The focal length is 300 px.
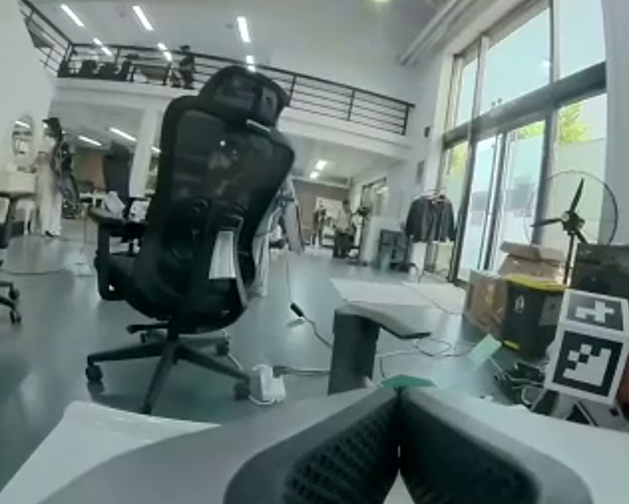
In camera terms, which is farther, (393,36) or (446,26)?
(393,36)

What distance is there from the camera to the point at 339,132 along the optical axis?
603.0 centimetres

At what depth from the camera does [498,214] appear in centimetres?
372.7

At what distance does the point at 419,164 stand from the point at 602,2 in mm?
4267

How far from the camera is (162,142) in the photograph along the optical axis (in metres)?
0.823

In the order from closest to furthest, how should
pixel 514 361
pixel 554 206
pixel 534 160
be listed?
pixel 514 361 → pixel 554 206 → pixel 534 160

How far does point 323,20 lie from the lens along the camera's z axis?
5.704 m

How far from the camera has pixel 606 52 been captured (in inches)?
64.49

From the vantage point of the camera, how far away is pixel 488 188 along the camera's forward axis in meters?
3.995

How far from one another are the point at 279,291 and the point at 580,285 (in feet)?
8.367

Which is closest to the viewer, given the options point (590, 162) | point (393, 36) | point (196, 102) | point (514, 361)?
point (196, 102)

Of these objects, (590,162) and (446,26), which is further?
(446,26)

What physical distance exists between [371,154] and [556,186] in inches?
170.03

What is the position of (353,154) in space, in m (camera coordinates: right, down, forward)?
(0.817, -2.205, 6.576)

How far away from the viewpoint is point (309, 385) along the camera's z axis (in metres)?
1.349

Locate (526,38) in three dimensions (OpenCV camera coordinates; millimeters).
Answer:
(2995, -3291, 3175)

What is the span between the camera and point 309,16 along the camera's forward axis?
5670 mm

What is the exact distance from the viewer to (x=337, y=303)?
9.415 feet

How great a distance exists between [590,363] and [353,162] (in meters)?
7.211

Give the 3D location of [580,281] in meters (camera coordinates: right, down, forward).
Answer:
(1.560, 0.199, 1.342)

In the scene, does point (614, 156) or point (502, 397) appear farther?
point (614, 156)

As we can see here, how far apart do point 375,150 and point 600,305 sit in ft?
21.178

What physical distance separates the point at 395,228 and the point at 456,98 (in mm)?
2995
